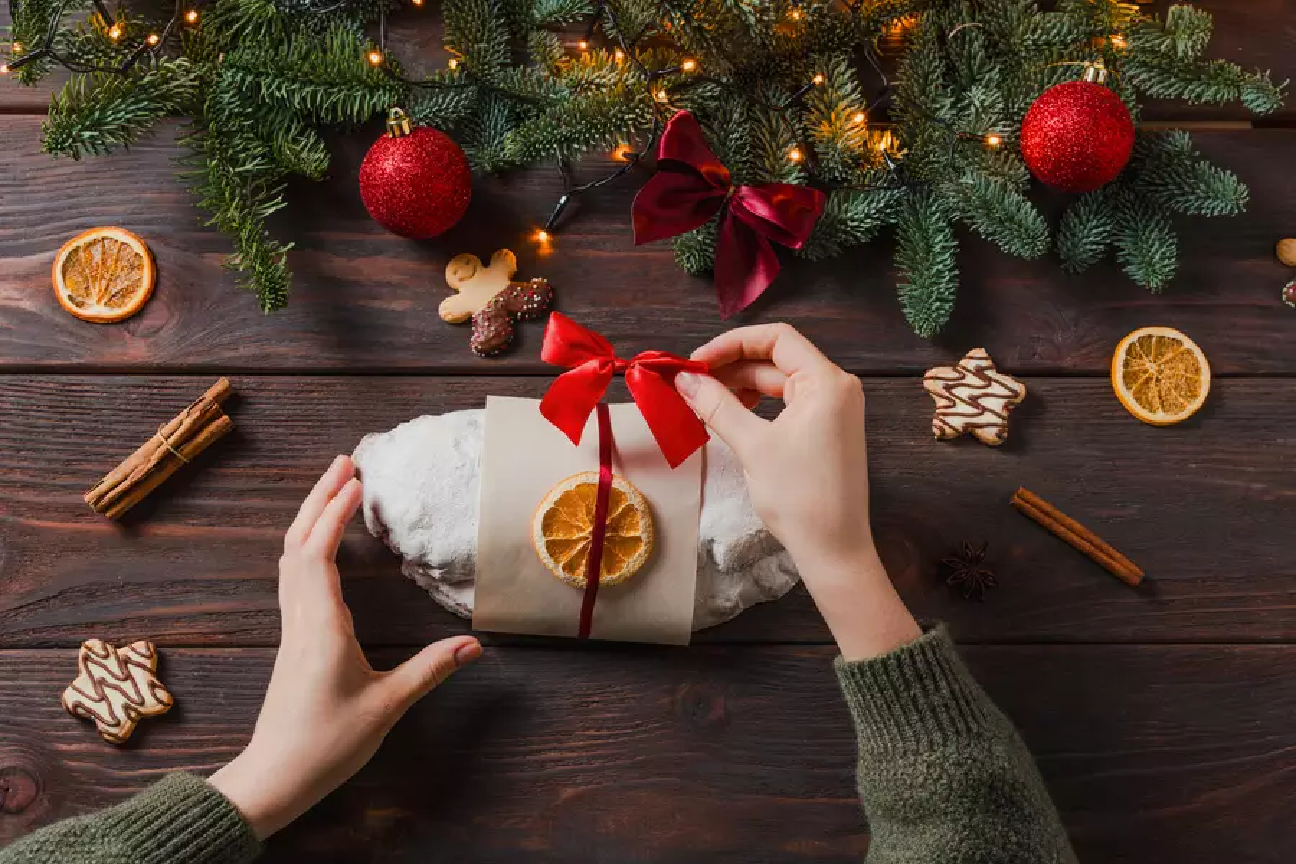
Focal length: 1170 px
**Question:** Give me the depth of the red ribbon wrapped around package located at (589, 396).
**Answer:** Estimated at 558 mm.

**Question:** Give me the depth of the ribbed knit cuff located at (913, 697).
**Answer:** Estimated at 522 mm.

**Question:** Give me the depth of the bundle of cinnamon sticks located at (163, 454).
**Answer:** Estimated at 603 mm.

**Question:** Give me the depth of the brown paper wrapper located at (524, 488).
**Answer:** Estimated at 579 mm.

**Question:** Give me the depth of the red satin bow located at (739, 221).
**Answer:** Estimated at 602 mm.

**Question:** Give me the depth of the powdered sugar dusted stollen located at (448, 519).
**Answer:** Estimated at 580 mm.

